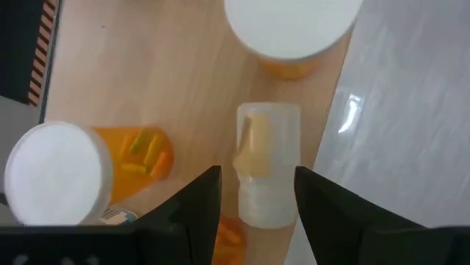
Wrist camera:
How much left-right adjustment before the fingers are lined up with the orange bottle located at [81, 173]? Roughly is fine.
Left by 68 mm.
how much distance between gripper fingers and the white bottle located at [266, 173]
Roughly is fine.
About 21 mm.
